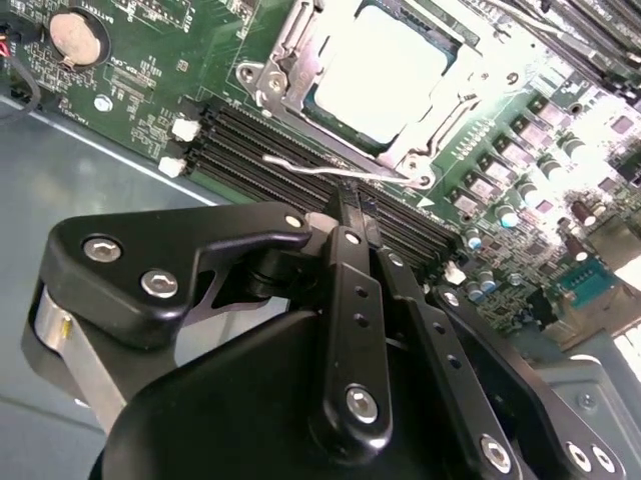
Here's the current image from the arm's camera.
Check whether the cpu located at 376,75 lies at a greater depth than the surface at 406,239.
no
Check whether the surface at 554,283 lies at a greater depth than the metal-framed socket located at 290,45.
yes
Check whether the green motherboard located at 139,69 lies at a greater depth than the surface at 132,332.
yes
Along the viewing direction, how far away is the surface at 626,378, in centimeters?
It's roughly 18.0 centimeters from the lens.
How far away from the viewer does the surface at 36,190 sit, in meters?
I'd say 0.157 meters.
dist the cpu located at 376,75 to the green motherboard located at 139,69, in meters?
It's about 0.101 meters.
